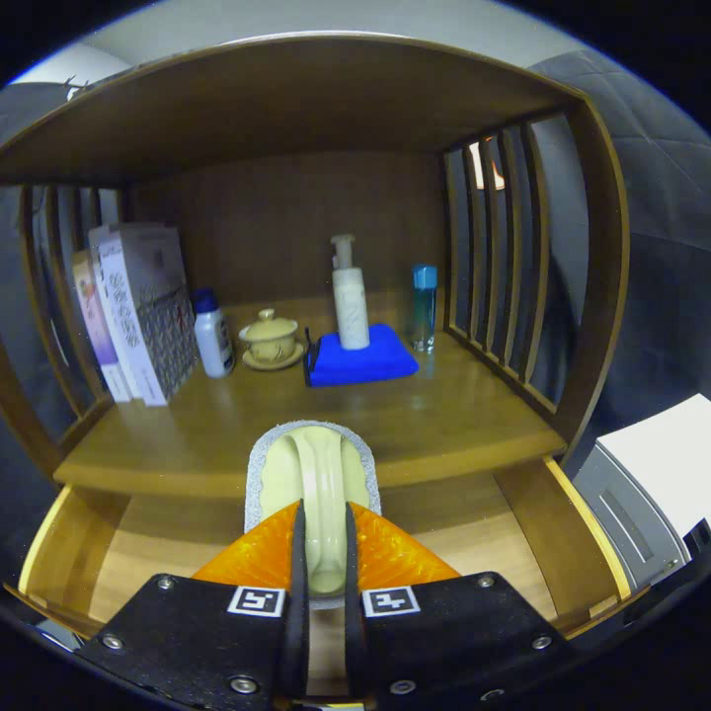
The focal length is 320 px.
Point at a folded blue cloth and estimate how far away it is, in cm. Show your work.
Pixel: (365, 360)
Opposite edges: (309, 360), (406, 349)
Span in the image = √((406 - 309)² + (360 - 349)²) = 98 px
Physical span ≈ 13.1 cm
Depth = focal length × physical span / span in the image = 320 × 13.1 / 98 = 42.8 cm
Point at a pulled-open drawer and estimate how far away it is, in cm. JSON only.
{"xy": [158, 542], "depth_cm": 29.2}
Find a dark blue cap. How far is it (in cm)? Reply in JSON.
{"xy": [205, 302], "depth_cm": 39.3}
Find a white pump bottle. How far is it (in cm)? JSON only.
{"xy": [351, 297], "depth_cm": 43.5}
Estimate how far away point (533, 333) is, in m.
0.289
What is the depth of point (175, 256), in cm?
42.5
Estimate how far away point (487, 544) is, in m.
0.265
